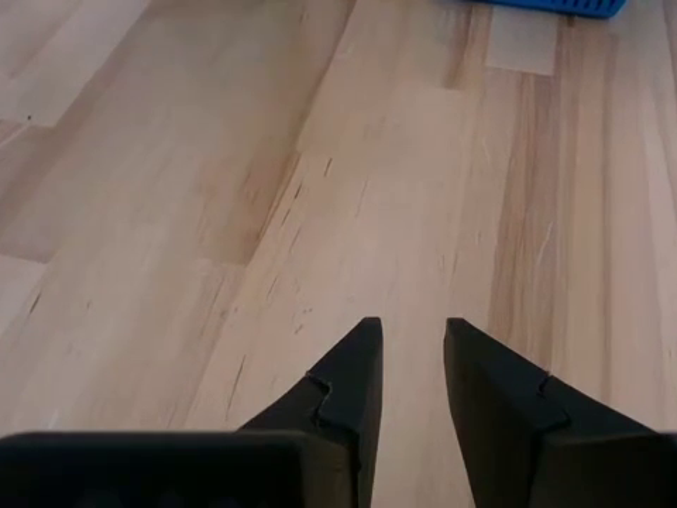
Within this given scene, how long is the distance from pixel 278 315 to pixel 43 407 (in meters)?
0.098

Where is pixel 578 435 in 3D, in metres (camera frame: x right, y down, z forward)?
(0.031, 0.023, 0.056)

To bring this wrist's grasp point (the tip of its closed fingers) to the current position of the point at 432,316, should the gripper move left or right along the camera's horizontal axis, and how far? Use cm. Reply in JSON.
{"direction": "right", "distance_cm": 2.2}

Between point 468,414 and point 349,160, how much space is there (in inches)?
6.91

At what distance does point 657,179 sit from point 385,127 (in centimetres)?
14.6

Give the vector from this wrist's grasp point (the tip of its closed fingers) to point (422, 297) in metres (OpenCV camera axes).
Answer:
(0.019, 0.000, 0.093)

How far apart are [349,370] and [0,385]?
186 millimetres

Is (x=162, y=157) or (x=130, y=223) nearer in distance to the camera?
(x=130, y=223)

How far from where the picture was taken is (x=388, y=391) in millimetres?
182

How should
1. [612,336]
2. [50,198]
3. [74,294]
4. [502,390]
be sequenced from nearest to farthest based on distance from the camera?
[502,390]
[612,336]
[74,294]
[50,198]

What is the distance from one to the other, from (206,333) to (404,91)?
0.174m

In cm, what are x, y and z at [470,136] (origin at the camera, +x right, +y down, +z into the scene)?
(7.3, -6.5, 24.7)

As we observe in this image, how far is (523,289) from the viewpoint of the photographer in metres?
0.199

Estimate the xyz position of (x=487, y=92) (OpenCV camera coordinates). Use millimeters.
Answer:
(88, -95, 263)

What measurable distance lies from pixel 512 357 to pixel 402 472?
0.105 metres

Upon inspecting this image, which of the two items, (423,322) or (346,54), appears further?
(346,54)

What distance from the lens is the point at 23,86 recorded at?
28.7 cm

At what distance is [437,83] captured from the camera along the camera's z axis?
0.268m

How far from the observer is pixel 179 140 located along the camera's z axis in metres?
0.257

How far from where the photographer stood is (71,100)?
0.914ft

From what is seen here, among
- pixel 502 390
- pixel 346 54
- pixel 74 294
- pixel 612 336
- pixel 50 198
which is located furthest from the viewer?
pixel 346 54

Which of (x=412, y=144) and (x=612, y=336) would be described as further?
(x=412, y=144)

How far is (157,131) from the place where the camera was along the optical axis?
262 millimetres

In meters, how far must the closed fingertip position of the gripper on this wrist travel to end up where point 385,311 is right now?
0.091

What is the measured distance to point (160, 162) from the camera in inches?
9.85

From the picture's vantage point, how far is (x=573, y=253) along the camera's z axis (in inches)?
8.14

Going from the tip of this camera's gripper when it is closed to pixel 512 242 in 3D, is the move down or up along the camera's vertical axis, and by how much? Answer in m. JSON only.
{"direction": "up", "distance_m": 0.025}
